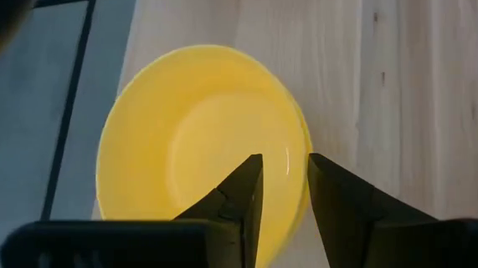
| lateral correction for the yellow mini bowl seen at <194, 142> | left |
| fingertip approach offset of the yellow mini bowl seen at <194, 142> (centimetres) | 5.9 |
